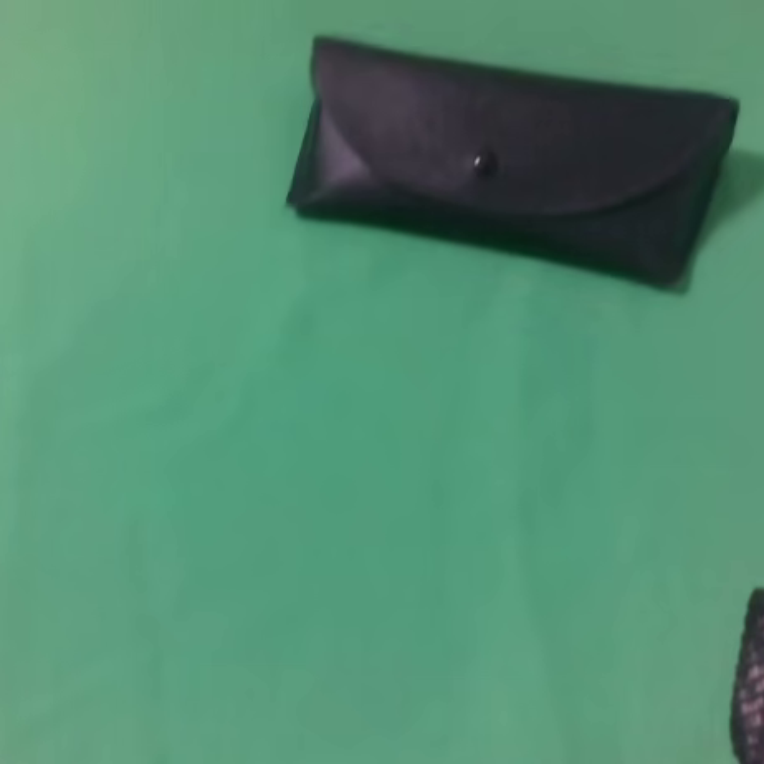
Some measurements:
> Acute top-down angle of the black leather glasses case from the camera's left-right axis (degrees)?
16 degrees
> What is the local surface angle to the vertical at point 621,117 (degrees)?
75 degrees
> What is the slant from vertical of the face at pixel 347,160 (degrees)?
55 degrees
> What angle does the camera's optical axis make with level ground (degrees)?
62 degrees
